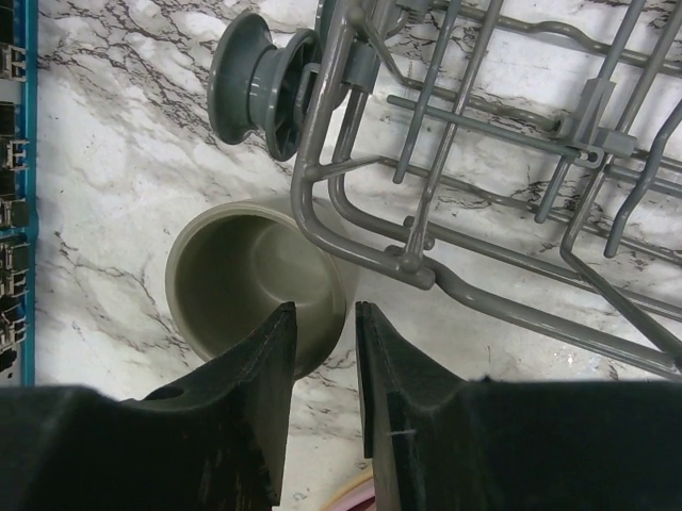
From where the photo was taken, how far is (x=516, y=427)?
0.031 metres

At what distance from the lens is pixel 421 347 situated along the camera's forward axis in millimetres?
193

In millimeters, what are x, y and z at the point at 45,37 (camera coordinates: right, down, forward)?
(-139, -102, 191)

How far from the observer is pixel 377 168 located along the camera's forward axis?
17.5cm

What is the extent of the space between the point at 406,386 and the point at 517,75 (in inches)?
5.20

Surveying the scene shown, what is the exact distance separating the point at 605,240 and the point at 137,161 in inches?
8.21

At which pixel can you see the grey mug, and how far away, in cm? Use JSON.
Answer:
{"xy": [250, 277], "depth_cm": 18.6}

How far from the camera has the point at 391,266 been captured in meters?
0.088

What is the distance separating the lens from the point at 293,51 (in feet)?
0.275

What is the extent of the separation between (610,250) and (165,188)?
0.629 feet

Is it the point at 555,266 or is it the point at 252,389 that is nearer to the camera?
the point at 252,389

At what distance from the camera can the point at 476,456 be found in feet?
0.106

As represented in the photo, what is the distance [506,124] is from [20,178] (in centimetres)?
22.7

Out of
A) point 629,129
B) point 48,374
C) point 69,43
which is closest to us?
point 629,129

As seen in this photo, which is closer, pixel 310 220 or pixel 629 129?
pixel 310 220

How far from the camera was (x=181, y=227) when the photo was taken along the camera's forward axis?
0.202 m

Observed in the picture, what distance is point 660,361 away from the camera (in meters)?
0.083

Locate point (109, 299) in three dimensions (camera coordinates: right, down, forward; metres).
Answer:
(-0.127, 0.022, 0.223)
